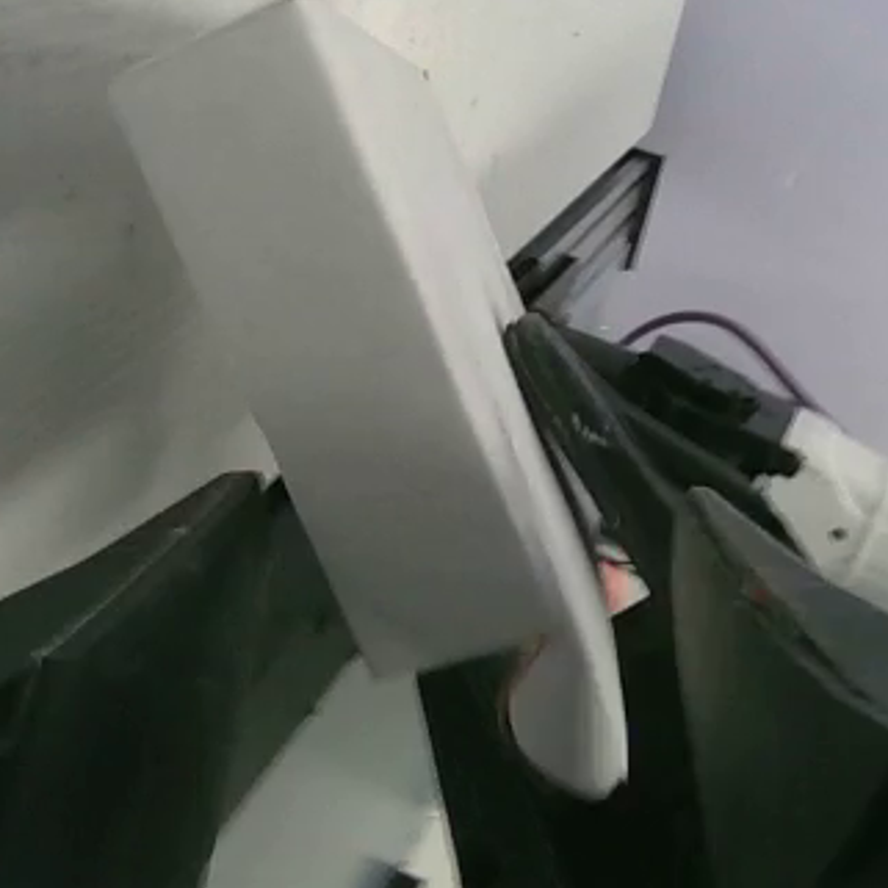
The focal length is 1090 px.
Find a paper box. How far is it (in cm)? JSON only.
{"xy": [347, 313], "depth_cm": 13.5}
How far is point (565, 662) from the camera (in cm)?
16.3
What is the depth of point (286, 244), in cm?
13.6
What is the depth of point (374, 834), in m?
0.692
